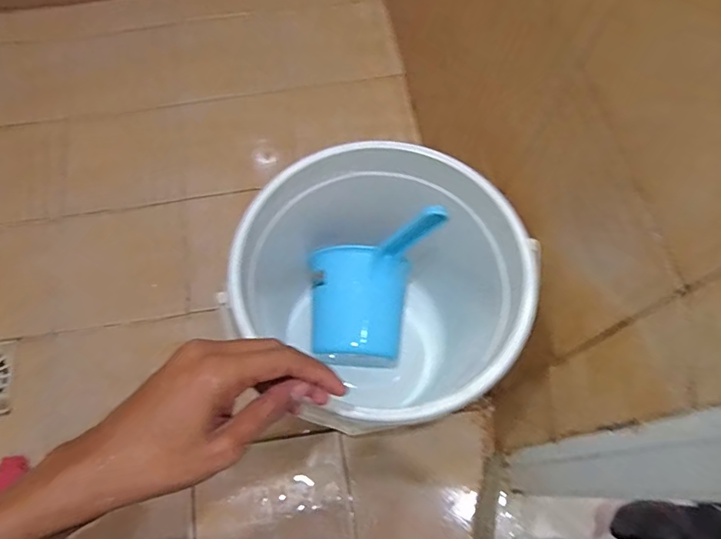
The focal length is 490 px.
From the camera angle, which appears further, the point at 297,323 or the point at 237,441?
the point at 297,323

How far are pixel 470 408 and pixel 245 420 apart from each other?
466 mm

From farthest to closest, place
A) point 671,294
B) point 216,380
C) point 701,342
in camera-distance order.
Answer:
1. point 671,294
2. point 701,342
3. point 216,380

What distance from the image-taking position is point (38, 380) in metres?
0.691

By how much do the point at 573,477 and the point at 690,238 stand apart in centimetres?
23.6

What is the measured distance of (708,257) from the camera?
0.322 metres

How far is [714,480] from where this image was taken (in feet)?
0.992

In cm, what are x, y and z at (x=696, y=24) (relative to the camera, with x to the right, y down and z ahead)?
(19.7, -14.5, 30.8)

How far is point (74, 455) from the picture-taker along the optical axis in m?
0.264

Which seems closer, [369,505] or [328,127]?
[369,505]

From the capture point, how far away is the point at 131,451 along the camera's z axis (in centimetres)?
25.7

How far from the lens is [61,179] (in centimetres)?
79.3

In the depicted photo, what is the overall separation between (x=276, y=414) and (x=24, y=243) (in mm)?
727

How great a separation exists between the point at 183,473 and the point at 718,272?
339 mm

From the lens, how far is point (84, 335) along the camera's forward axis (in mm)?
716

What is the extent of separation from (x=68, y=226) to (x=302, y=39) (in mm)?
570

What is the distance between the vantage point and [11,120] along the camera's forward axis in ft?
2.930

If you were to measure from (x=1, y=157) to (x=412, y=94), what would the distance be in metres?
0.711

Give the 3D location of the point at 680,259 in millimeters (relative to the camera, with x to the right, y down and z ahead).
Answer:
(212, -6, 345)

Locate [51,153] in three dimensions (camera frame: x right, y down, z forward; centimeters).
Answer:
(-53.0, -19.9, 80.1)

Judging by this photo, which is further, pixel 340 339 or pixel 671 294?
pixel 340 339

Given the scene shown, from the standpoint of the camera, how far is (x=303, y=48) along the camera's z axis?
962 mm

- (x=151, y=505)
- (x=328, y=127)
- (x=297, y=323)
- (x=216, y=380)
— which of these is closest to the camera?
(x=216, y=380)
